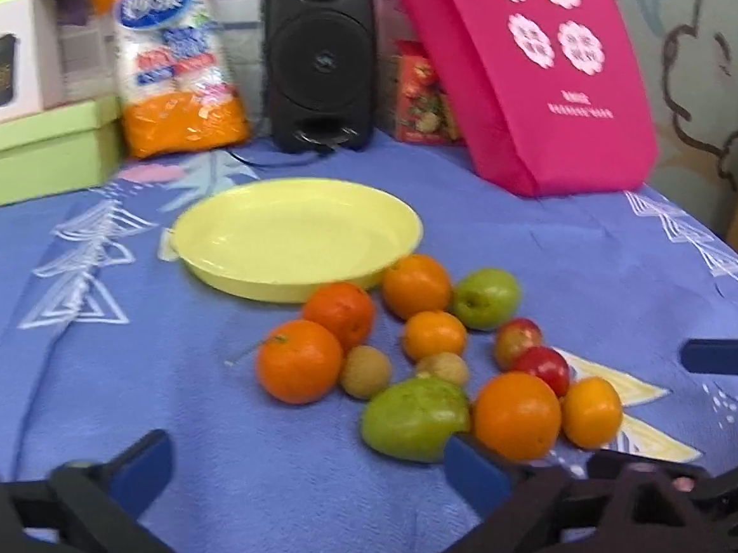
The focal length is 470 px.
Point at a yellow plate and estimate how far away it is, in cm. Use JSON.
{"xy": [275, 240], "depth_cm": 35.6}
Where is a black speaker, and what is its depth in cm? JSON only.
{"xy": [316, 5], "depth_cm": 42.1}
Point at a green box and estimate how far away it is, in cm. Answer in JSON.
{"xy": [66, 148], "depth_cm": 42.0}
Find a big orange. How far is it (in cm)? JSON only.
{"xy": [518, 414], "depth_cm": 17.4}
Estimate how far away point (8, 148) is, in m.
0.40
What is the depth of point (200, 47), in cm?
46.7
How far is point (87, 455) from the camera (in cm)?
19.5
